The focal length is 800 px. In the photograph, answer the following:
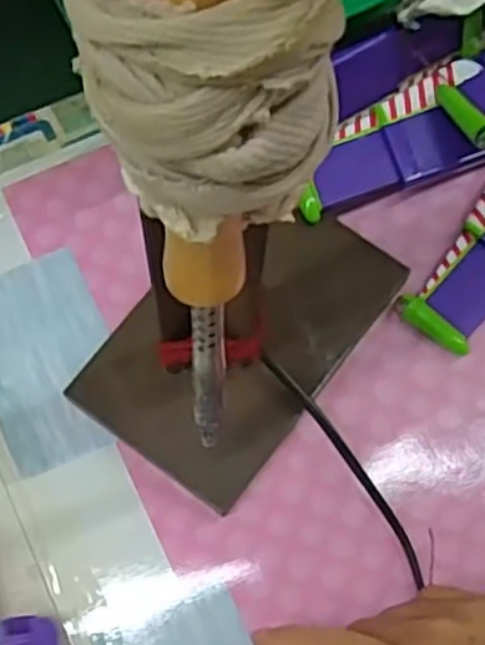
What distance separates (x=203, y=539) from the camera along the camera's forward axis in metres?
0.380

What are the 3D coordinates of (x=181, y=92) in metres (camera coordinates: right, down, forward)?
(-0.012, -0.043, 0.163)

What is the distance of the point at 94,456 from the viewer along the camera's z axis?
1.302ft

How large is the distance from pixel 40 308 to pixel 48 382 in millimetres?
42

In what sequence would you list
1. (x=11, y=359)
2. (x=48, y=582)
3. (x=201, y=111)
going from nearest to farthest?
(x=201, y=111)
(x=48, y=582)
(x=11, y=359)

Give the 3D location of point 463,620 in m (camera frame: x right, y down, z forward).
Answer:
(0.091, 0.122, 0.313)

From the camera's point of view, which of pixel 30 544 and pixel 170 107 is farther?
pixel 30 544

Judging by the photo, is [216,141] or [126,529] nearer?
[216,141]

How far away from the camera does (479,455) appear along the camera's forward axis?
397 mm

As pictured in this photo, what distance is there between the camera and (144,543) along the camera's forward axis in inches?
15.05

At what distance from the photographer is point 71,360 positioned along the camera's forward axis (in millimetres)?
415

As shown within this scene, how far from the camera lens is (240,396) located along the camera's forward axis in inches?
15.36

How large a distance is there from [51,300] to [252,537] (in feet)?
0.538

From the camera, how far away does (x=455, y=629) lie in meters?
0.308

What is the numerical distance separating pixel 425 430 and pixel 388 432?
0.019 m

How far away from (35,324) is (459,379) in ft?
0.728

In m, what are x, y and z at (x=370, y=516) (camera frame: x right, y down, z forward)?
(0.063, 0.095, 0.383)

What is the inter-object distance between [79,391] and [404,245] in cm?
18.6

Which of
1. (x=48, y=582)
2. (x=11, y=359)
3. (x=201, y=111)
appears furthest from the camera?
(x=11, y=359)

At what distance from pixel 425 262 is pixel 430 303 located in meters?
0.023

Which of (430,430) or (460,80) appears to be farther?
(460,80)

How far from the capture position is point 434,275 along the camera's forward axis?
426 mm

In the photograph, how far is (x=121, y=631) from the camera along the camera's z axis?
0.363m
